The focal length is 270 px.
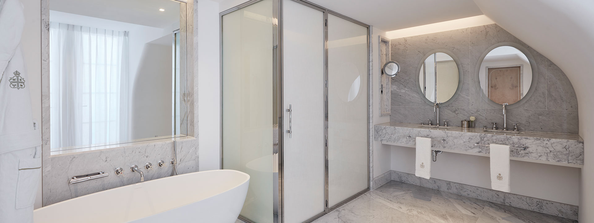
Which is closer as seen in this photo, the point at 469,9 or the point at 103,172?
the point at 103,172

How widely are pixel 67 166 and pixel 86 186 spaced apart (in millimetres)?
193

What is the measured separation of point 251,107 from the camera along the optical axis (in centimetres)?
262

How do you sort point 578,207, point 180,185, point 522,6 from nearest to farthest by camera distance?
1. point 522,6
2. point 180,185
3. point 578,207

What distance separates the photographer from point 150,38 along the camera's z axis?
2.53 metres

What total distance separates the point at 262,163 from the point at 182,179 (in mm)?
709

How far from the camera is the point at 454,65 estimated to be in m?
3.60

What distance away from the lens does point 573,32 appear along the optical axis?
1.46 meters

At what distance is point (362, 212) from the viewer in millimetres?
3006

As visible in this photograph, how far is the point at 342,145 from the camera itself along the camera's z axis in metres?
3.21

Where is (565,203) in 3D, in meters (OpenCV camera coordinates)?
(2.84, 0.96, 2.89)

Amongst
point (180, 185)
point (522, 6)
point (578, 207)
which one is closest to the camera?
point (522, 6)

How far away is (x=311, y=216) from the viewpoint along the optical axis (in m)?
2.81

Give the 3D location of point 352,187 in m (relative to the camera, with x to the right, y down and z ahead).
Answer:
(0.68, 0.94, 3.38)

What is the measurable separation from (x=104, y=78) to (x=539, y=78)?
4.33 meters

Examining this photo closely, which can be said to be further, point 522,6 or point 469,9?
point 469,9

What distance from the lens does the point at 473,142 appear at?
301 centimetres

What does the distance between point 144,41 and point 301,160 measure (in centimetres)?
183

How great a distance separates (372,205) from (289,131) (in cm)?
149

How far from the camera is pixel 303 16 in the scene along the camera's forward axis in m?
2.67

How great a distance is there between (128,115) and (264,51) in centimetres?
131

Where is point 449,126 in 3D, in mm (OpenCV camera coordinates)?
(2042, 201, 3658)
